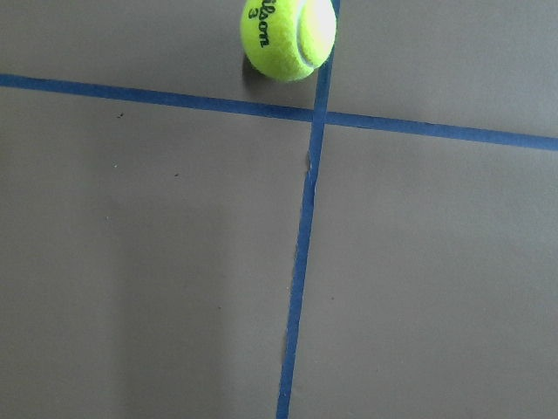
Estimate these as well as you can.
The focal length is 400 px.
(1) If you stretched a string from the point at (x=400, y=158) straight to the ball at (x=287, y=36), how long would it be?
Solution: 135 millimeters
(2) How far away from the viewer does the ball at (x=287, y=36) sit?
Solution: 256 millimeters
(3) Is the point at (x=303, y=45) or the point at (x=102, y=188) the nearer one?
Solution: the point at (x=303, y=45)
(4) What's the depth to the point at (x=469, y=280)?
Solution: 333 millimeters
(5) Looking at this photo, what's the depth of the point at (x=485, y=98)?
Solution: 321 millimeters
(6) From the point at (x=242, y=54), how far is the point at (x=303, y=45)?
Solution: 76 millimeters
(7) Range to the point at (x=400, y=158)?
Solution: 325 millimeters
